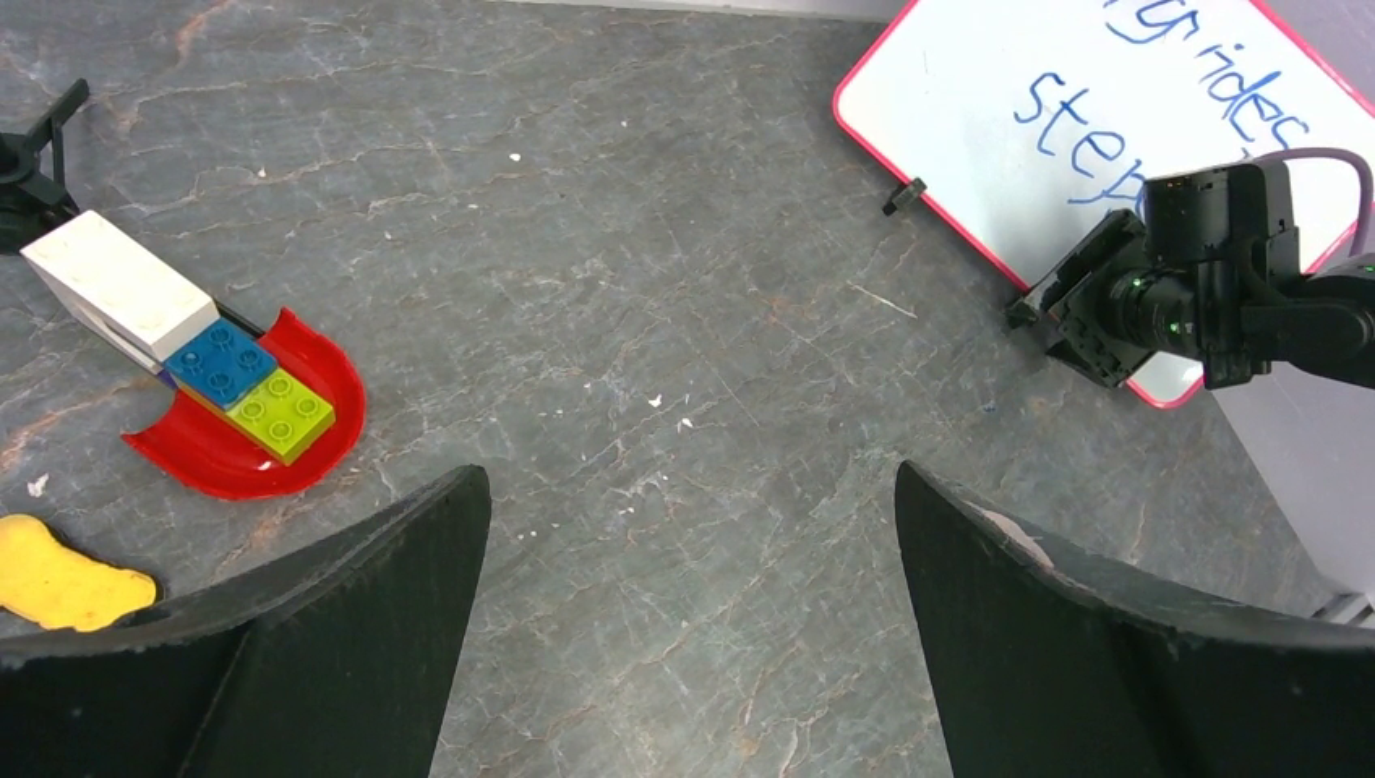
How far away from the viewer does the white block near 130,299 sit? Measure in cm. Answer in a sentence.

From the viewpoint of this photo, the white block near 130,299 is 29.7 centimeters away.

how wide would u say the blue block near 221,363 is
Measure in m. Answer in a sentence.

The blue block near 221,363 is approximately 0.033 meters in width.

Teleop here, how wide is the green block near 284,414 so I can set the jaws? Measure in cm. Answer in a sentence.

The physical width of the green block near 284,414 comes out to 3.6 centimeters.

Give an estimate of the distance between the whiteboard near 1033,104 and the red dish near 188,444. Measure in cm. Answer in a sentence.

A string stretched from the whiteboard near 1033,104 to the red dish near 188,444 would measure 65.5 centimeters.

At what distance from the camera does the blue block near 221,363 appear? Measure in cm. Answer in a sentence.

In camera coordinates, the blue block near 221,363 has a depth of 32.0 centimeters.

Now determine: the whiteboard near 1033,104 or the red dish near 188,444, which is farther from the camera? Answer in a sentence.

In this photo, of the whiteboard near 1033,104 and the red dish near 188,444, the more distant one is the whiteboard.

